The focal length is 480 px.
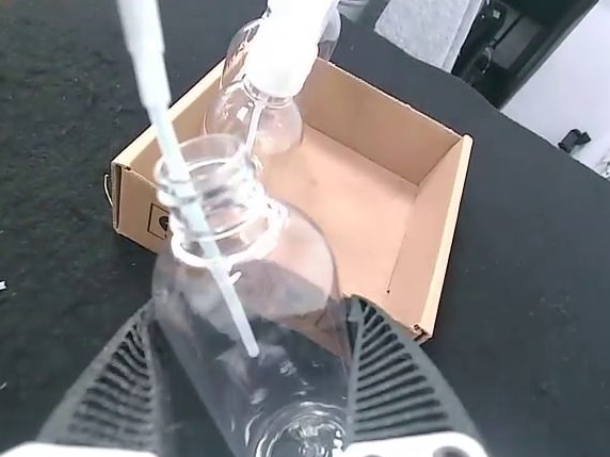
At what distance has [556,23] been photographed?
1.03 metres

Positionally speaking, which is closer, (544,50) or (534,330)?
(534,330)

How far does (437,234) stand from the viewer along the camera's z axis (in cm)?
24.4

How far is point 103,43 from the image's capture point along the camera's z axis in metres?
0.31

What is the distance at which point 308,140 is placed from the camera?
0.32m

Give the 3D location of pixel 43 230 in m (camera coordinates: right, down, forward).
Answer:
(-0.123, 0.001, 0.224)

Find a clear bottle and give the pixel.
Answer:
(254, 316)

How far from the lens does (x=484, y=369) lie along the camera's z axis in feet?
0.86

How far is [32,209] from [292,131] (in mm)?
133

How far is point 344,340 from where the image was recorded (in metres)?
0.11

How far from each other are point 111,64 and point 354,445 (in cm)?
28.6

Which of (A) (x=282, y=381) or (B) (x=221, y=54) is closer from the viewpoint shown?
(A) (x=282, y=381)

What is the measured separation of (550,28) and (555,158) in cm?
79.8

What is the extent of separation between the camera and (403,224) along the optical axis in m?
0.30

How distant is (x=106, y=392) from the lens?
0.302 ft

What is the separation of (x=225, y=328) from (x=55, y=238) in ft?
0.52

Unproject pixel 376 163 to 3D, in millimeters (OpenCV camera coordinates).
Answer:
(48, -43, 325)

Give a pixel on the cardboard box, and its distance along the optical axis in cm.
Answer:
[382, 179], 31.9 cm

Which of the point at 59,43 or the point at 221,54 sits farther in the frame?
the point at 221,54
